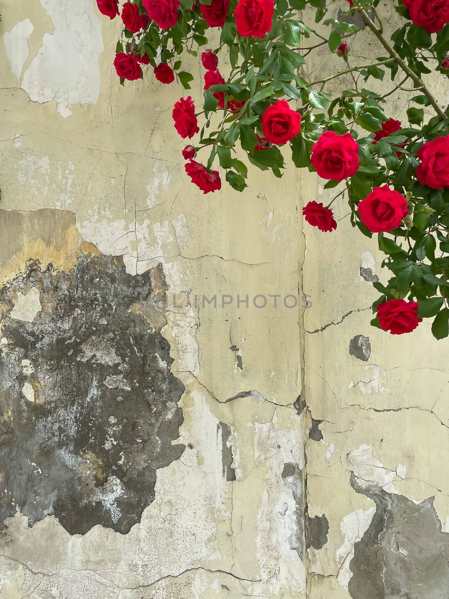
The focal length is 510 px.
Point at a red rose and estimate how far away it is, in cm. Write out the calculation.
Pixel: (382, 209)
Opposite edges: (360, 220), (406, 199)
Size in the image = sqrt((406 - 360)^2 + (220 - 199)^2) = 51 px
True size ≈ 8.5 cm
Depth = focal length * true size / size in the image = 510 * 8.5 / 51 = 85.0 cm
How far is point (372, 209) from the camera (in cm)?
88.0
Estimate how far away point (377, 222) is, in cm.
87.8
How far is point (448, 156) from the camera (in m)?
0.848
